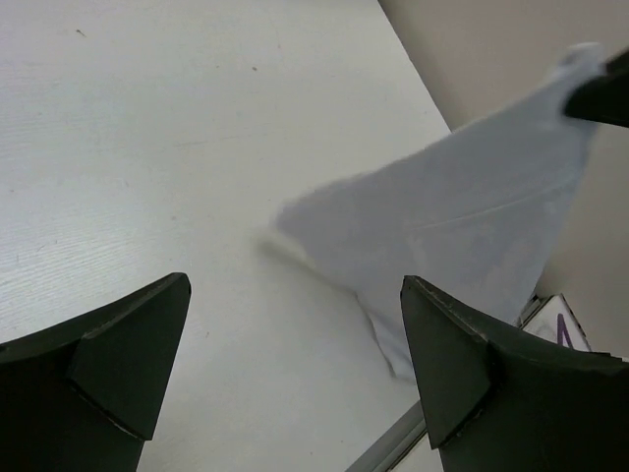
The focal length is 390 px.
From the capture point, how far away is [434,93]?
2.579ft

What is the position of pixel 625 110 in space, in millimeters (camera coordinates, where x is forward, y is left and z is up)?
(205, -171, 69)

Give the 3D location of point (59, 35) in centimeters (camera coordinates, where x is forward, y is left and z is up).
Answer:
(38.1, 24.7, 20.3)

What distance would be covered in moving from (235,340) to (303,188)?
8.15 inches

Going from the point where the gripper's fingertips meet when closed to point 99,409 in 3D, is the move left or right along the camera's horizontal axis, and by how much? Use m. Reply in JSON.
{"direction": "left", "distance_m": 0.042}

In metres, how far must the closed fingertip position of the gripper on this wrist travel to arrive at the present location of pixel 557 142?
0.193

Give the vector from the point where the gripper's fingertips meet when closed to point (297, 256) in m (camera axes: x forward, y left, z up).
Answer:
(0.295, 0.006, -0.002)

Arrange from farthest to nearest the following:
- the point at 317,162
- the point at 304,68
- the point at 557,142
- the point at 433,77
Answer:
the point at 433,77 > the point at 304,68 > the point at 317,162 > the point at 557,142

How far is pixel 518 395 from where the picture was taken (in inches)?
2.61

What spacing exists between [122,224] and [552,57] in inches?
27.39

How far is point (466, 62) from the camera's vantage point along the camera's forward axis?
0.724m

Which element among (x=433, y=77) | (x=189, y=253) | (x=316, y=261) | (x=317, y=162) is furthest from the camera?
(x=433, y=77)

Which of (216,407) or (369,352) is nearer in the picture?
(216,407)

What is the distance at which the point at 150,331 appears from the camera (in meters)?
0.115

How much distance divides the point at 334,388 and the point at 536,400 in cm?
37.6

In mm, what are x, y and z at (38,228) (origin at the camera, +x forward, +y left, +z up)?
(315, 221, 9)

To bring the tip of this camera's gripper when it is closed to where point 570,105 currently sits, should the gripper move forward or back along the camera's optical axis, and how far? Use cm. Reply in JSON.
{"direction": "forward", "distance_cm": 6.4}

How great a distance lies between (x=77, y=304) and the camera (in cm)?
31.2

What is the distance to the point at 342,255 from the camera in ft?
1.345

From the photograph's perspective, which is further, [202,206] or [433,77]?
[433,77]

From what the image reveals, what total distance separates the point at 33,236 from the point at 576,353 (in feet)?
1.196

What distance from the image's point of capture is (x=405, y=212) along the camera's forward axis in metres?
0.327

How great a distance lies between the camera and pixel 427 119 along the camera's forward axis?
0.702 metres

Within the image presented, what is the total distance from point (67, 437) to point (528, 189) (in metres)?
0.285

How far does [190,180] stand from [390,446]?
1.193 ft

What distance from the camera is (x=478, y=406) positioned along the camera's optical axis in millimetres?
82
